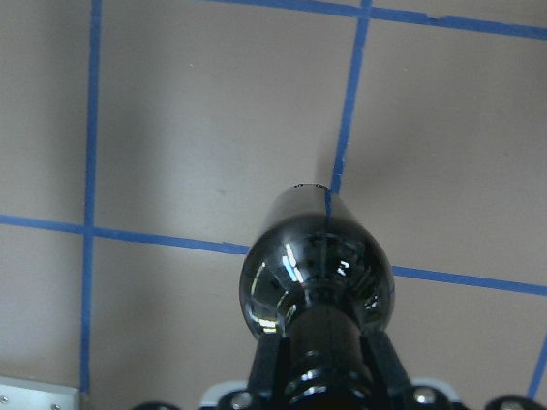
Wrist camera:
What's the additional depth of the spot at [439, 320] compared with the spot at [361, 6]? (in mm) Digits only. 72
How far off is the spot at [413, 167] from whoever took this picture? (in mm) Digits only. 419
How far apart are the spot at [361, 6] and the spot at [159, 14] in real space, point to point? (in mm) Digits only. 181
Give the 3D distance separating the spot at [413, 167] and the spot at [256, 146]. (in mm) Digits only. 152
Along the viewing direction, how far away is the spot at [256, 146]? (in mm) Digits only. 428
